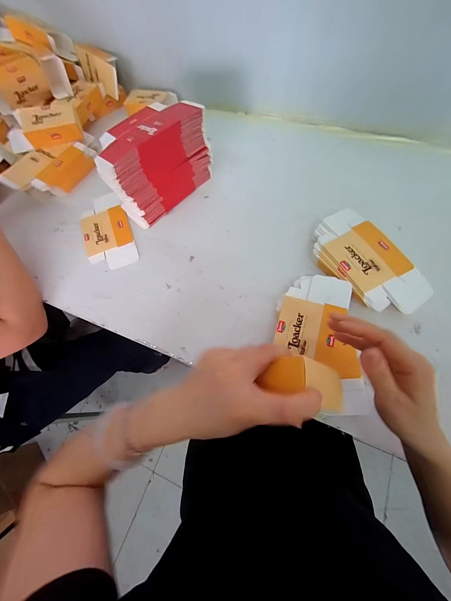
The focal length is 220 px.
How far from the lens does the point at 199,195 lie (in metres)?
0.540

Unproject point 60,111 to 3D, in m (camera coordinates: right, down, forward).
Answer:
(-0.403, -0.462, 0.536)

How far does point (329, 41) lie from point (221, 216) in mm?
421

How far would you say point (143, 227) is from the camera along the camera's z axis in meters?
0.509

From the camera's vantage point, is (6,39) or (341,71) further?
(6,39)

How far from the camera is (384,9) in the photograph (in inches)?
16.04

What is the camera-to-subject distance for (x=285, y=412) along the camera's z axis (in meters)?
0.158

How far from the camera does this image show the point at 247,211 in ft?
1.665

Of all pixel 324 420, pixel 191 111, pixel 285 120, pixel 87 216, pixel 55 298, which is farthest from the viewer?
pixel 285 120

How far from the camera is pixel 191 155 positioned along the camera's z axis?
0.471 metres

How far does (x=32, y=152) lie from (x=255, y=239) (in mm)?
599

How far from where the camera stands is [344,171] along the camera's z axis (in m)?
0.517

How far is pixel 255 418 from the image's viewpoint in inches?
6.70

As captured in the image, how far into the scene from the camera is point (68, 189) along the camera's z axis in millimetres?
575

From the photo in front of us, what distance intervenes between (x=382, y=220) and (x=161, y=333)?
532mm

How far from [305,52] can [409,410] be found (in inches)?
28.37

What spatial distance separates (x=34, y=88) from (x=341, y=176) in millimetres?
819

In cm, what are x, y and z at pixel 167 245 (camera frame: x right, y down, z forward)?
(-13.1, -12.5, 49.7)

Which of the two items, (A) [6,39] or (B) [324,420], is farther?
(A) [6,39]

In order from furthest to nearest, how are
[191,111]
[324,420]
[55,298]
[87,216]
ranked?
1. [87,216]
2. [55,298]
3. [191,111]
4. [324,420]

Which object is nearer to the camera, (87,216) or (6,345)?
(6,345)

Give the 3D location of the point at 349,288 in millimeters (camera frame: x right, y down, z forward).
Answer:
(221, -21, 391)

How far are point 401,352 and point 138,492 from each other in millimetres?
1167
